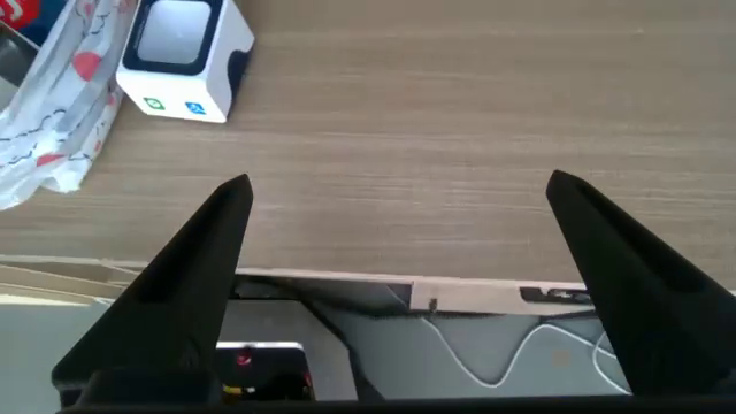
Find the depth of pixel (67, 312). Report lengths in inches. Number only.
42.9
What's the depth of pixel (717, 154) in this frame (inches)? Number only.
14.8
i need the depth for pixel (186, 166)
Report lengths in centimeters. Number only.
38.2
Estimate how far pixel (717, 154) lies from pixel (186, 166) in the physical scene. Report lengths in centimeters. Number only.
53.5
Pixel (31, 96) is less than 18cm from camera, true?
nope
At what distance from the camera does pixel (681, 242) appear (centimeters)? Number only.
34.6
